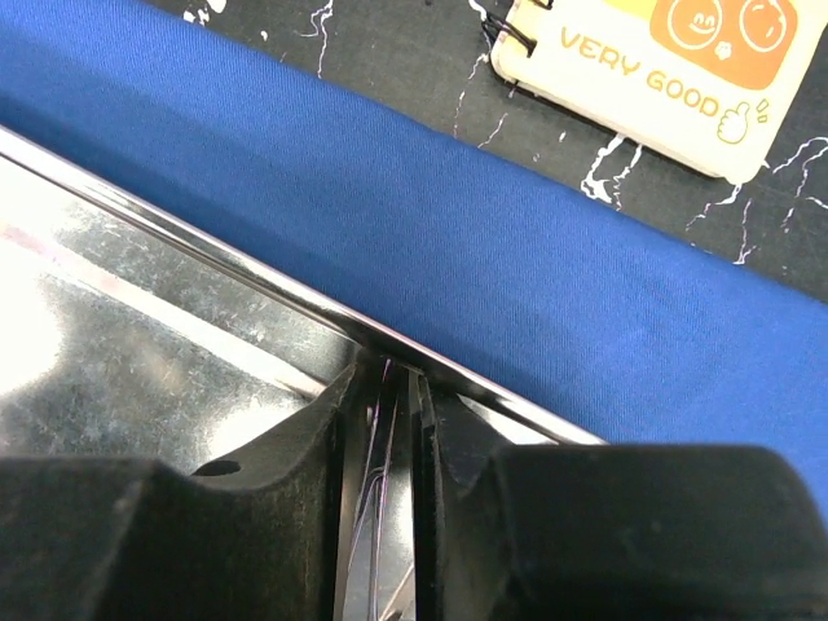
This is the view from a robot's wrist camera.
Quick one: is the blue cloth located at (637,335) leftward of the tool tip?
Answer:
no
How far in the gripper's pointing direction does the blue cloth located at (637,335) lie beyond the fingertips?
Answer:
The blue cloth located at (637,335) is 0.7 centimeters ahead.
